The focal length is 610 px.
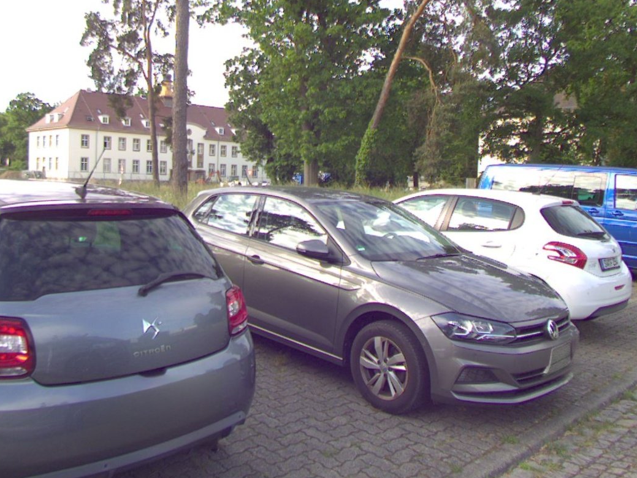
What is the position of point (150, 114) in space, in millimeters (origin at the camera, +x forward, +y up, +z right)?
(49782, 10131, -14239)

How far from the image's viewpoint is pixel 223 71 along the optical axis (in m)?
70.6

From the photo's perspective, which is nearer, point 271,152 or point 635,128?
point 635,128

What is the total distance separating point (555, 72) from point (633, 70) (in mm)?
8780

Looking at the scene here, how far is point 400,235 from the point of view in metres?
5.34

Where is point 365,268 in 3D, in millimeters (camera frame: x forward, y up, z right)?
(4512, -203, 322)

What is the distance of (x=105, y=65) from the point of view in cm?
5002

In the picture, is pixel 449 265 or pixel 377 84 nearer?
pixel 449 265

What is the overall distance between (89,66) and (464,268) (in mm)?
50569

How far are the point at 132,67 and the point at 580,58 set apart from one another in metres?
36.0

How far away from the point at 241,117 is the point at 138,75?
1668cm

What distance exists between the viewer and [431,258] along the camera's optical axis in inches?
189

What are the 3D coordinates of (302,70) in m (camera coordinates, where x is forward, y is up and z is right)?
(40.65, 10.91, -1.10)

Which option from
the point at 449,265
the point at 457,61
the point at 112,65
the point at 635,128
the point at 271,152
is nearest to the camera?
the point at 449,265

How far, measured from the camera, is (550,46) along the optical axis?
50292 mm

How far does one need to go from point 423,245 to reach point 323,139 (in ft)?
128

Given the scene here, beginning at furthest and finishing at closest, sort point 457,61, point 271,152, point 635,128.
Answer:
point 271,152
point 635,128
point 457,61

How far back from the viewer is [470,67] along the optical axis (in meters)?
40.4

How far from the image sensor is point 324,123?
44.1 m

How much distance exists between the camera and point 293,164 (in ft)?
229

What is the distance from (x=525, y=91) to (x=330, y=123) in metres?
14.1

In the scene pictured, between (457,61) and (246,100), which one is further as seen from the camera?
(246,100)

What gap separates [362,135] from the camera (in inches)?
1668
